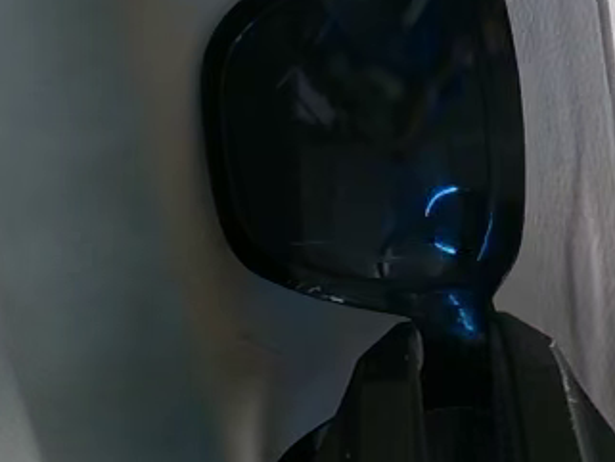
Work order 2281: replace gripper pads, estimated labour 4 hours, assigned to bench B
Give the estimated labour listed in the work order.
4 hours
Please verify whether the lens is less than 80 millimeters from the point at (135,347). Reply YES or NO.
NO
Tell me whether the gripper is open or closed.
The gripper is closed on an object.
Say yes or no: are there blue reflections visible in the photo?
Yes, there are bright blue reflections.
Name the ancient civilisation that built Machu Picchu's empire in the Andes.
The Inca
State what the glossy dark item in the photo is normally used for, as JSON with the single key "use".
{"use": "shielding the eyes from bright sunlight"}
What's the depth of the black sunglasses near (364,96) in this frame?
Looks like 125 millimeters.
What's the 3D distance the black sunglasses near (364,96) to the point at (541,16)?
About 58 millimeters.
